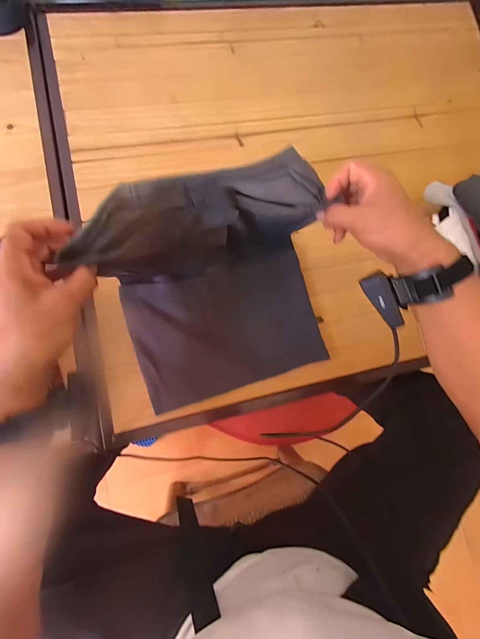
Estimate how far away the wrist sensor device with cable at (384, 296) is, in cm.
32.5
